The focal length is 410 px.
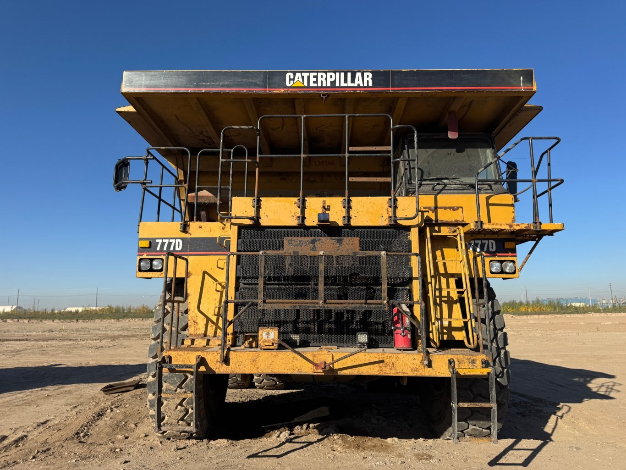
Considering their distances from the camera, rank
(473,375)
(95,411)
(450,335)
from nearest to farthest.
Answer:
(473,375) < (450,335) < (95,411)

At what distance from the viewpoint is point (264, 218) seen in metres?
4.46

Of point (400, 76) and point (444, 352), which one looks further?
point (400, 76)

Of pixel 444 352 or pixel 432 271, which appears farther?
pixel 432 271

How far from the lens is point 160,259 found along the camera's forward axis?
15.9ft

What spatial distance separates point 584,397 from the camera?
24.1ft

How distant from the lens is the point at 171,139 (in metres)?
6.22

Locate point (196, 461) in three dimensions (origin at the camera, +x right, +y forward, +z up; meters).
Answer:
(-1.11, 3.93, -2.16)

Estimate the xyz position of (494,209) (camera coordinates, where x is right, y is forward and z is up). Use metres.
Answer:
(2.18, 4.94, 0.31)

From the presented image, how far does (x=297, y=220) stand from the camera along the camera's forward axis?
441 cm

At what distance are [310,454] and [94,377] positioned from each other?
7207 mm

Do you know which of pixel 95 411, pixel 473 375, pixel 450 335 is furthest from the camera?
pixel 95 411

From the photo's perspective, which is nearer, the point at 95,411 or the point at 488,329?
the point at 488,329

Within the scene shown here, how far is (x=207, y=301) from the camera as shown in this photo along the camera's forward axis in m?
4.58

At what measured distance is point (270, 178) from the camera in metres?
6.27

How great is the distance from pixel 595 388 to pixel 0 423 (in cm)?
1015

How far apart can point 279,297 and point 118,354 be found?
1121cm

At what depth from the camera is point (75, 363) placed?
11320 mm

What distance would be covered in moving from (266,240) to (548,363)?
34.5 feet

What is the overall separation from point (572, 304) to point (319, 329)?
5227 cm

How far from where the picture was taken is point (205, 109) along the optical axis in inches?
210

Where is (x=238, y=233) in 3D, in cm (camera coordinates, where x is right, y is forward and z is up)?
(-81, 446, 2)

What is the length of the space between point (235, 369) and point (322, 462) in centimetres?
126
